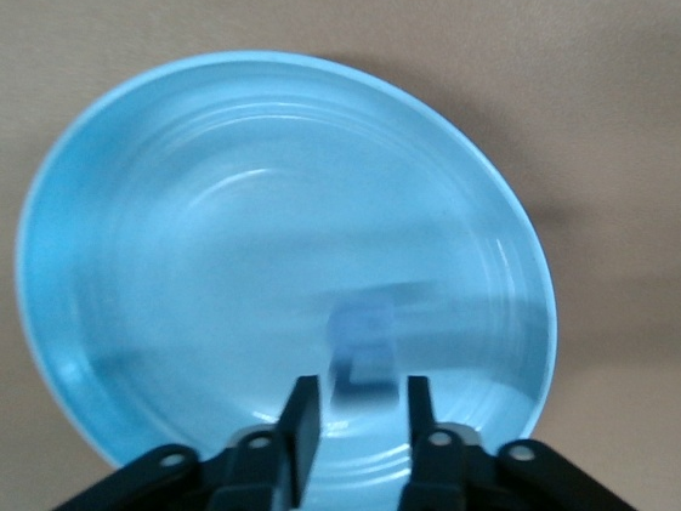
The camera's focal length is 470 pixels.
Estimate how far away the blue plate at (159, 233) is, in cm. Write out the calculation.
Real size ~ 18.9 cm
Opposite edges: (21, 215), (556, 343)
Size in the image = sqrt((556 - 21)**2 + (343 - 215)**2) = 550 px
Depth = focal length * real size / size in the image = 470 * 18.9 / 550 = 16.2 cm
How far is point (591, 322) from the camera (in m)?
0.18
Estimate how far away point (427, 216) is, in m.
0.17
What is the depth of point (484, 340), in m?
0.18
